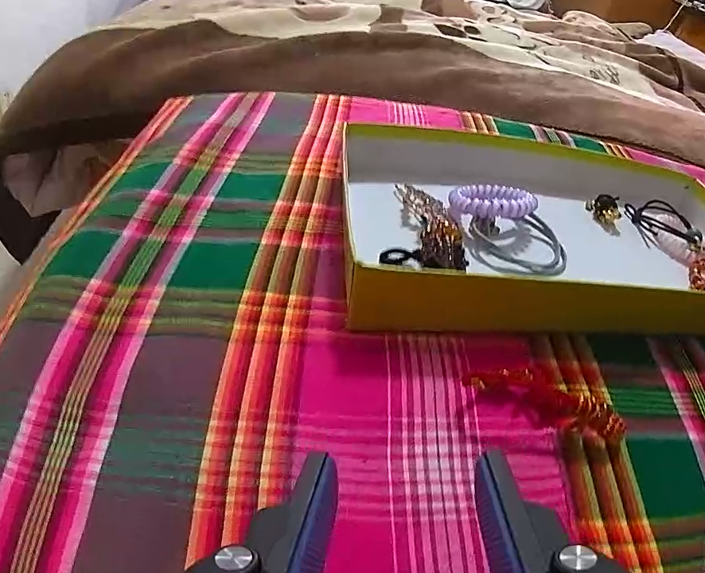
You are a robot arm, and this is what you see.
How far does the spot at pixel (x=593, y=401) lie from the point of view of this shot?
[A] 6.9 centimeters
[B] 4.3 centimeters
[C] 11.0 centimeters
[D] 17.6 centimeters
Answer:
[D] 17.6 centimeters
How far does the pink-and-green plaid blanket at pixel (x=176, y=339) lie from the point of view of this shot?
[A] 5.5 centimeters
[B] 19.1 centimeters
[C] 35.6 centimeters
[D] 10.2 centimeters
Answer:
[B] 19.1 centimeters
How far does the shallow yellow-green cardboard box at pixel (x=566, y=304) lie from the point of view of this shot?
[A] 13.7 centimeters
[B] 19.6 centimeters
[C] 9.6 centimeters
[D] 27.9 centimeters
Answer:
[B] 19.6 centimeters
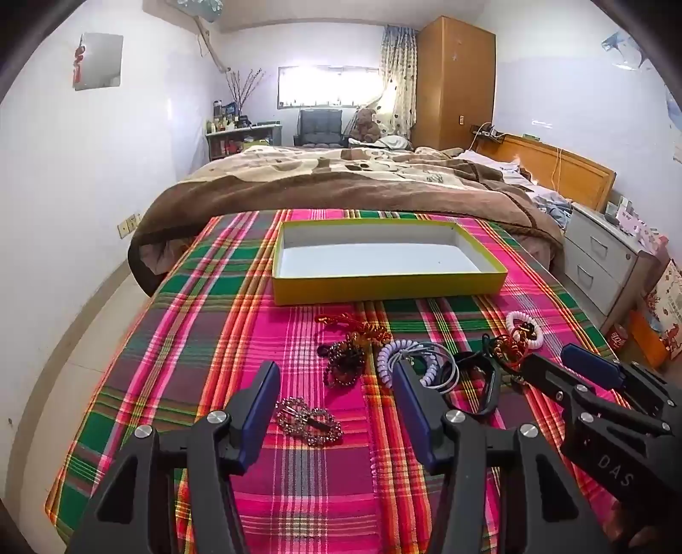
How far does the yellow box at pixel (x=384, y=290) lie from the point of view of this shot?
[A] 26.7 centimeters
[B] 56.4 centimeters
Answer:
[A] 26.7 centimeters
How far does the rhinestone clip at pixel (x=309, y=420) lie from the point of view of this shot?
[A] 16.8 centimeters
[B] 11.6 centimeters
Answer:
[A] 16.8 centimeters
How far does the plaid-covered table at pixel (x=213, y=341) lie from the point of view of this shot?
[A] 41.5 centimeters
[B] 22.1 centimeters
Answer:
[B] 22.1 centimeters
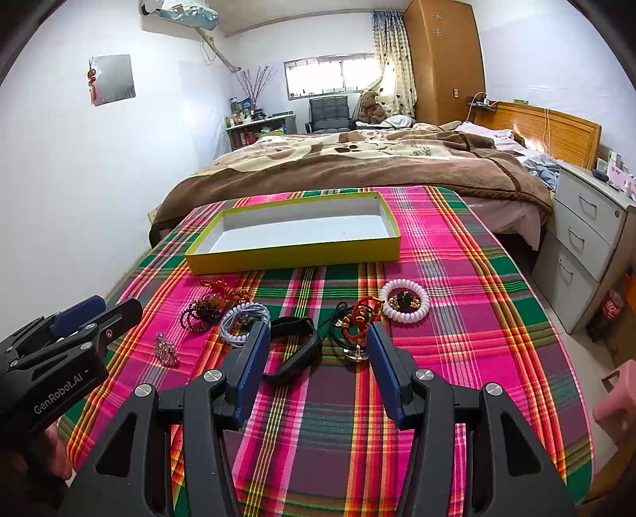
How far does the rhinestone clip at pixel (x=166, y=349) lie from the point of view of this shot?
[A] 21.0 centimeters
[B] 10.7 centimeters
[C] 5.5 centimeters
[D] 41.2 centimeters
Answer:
[A] 21.0 centimeters
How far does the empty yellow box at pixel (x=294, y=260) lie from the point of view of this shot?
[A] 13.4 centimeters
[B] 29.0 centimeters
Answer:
[B] 29.0 centimeters
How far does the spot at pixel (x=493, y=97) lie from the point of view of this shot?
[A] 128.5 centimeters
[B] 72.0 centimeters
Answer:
[A] 128.5 centimeters
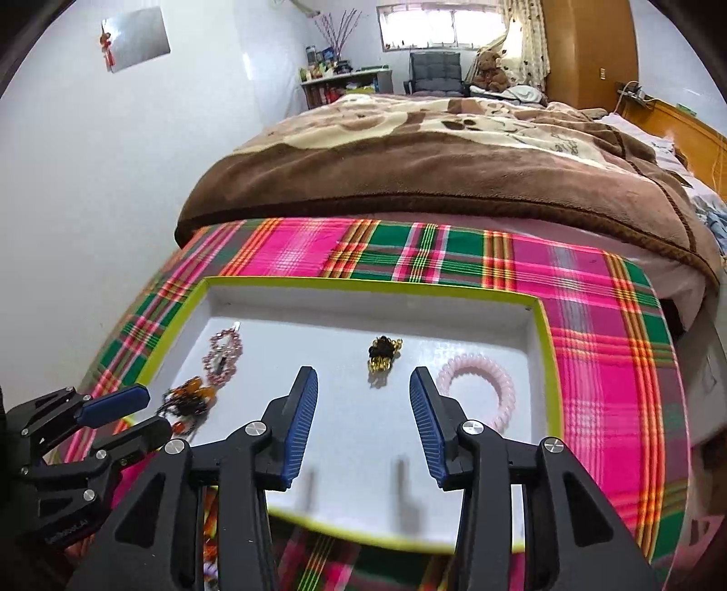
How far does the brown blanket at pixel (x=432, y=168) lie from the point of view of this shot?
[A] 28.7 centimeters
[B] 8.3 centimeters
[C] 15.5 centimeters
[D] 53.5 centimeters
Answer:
[D] 53.5 centimeters
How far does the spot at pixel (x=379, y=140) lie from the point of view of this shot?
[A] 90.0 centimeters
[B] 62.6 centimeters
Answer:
[B] 62.6 centimeters
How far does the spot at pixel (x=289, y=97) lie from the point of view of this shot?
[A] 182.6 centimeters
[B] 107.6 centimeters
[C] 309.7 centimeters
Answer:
[A] 182.6 centimeters
